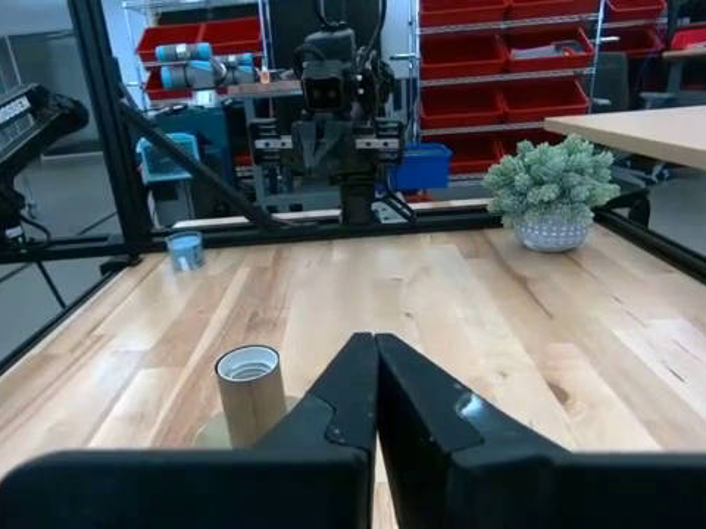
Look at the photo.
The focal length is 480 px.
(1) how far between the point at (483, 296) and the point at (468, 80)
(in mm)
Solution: 2176 mm.
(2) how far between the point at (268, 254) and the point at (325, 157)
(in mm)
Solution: 212 mm.
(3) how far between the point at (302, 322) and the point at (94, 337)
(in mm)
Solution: 222 mm.
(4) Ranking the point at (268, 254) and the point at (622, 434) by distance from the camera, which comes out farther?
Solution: The point at (268, 254).
